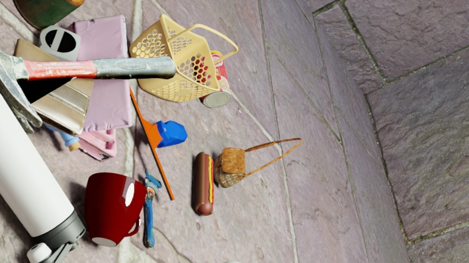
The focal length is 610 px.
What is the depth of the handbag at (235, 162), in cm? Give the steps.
Edges: (215, 183), (299, 138)
Real size ≈ 20.0 cm
Apparent size = √((299 − 215)² + (183 − 138)²) = 95 px
Distance = focal length × real size ÷ apparent size = 610 × 20.0 ÷ 95 = 128.4 cm
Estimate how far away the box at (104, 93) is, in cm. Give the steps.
Edges: (96, 18), (110, 157)
Real size ≈ 22.2 cm
Apparent size = √((110 − 96)² + (157 − 18)²) = 140 px
Distance = focal length × real size ÷ apparent size = 610 × 22.2 ÷ 140 = 96.7 cm
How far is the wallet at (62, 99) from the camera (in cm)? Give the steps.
Edges: (13, 55), (90, 97)
Real size ≈ 11.9 cm
Apparent size = √((90 − 13)² + (97 − 55)²) = 88 px
Distance = focal length × real size ÷ apparent size = 610 × 11.9 ÷ 88 = 82.5 cm
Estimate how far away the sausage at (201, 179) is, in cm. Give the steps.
Edges: (203, 152), (203, 215)
Real size ≈ 12.7 cm
Apparent size = 215 − 152 = 63 px
Distance = focal length × real size ÷ apparent size = 610 × 12.7 ÷ 63 = 123.0 cm
